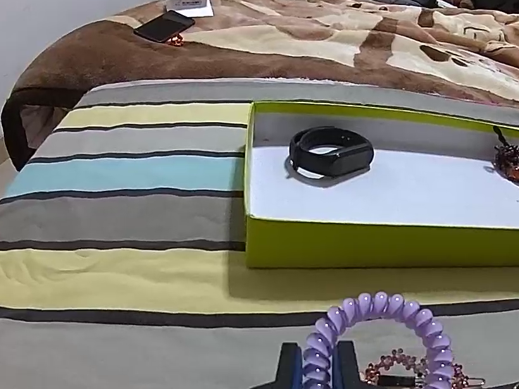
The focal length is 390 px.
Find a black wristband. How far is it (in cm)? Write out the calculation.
Position in the image: (353, 154)
Edges: (289, 151), (373, 151)
Span in pixels = 373 - 289 = 84 px
Real span ~ 6.2 cm
Distance = focal length * real span / span in pixels = 390 * 6.2 / 84 = 28.8 cm
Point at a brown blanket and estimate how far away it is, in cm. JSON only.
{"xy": [262, 33], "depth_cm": 75.3}
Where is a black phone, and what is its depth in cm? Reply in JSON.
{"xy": [170, 22], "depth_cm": 72.9}
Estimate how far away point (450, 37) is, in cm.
100.2
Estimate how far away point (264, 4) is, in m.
0.96
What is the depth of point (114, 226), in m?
0.21
